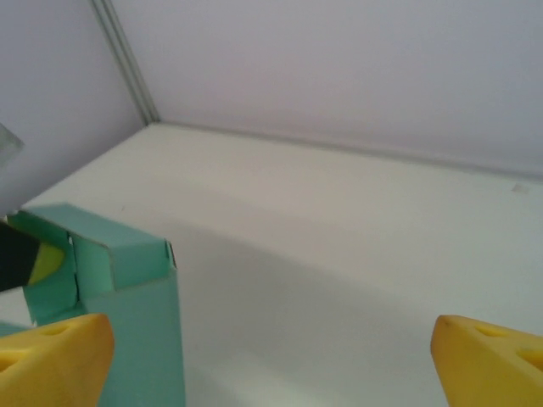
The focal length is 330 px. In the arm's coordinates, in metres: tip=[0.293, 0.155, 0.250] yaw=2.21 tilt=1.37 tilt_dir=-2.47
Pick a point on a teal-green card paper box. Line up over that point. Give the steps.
Teal-green card paper box: at (117, 271)
Where the gripper would land: below the image
Offset right in the image ≈ -0.102 m
Offset up in the image ≈ 0.073 m
Image right, in the arm's axes = (cos(yaw), sin(yaw)) = (cos(2.21), sin(2.21)) = (-0.597, 0.803)
Image up, in the arm's axes = (-sin(yaw), cos(yaw)) = (-0.803, -0.597)
Move = offset right × image right + offset up × image up = -0.102 × (-0.597, 0.803) + 0.073 × (-0.803, -0.597) = (0.002, -0.125) m
Target = tip + move = (0.293, 0.155) + (0.002, -0.125) = (0.295, 0.030) m
Distance to move = √(0.002² + (-0.125)²) = 0.125 m
Lined up already (within 0.02 m)? 0.125 ≥ 0.02, so no
